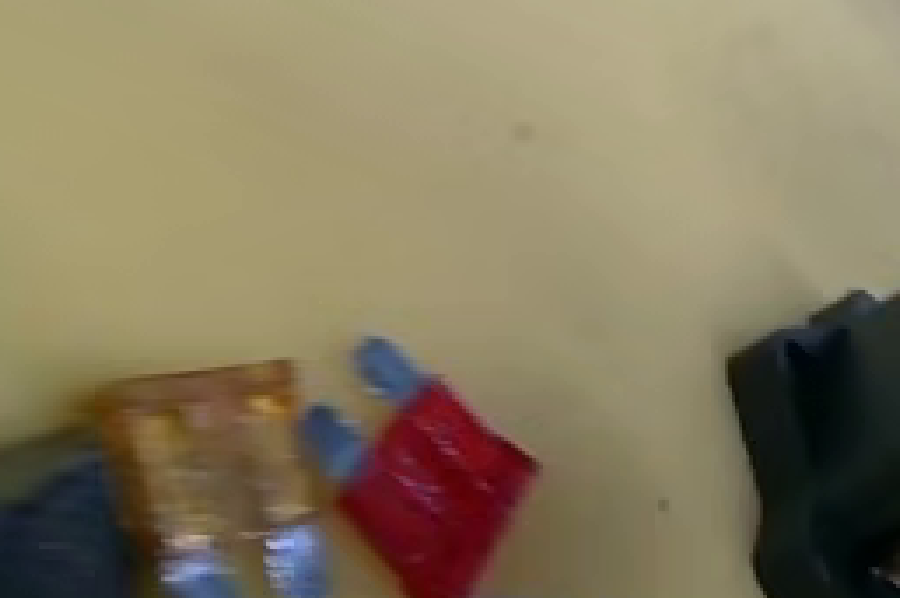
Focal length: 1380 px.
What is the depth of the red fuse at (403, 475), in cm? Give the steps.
True size ≈ 1.9 cm
Edges: (322, 407), (491, 549)
Size in the image = √((491 - 322)² + (549 - 407)²) = 221 px
Depth = focal length × true size / size in the image = 1380 × 1.9 / 221 = 11.9 cm
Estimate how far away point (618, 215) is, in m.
0.165
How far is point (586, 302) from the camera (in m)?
0.151
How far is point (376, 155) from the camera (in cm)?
13.7
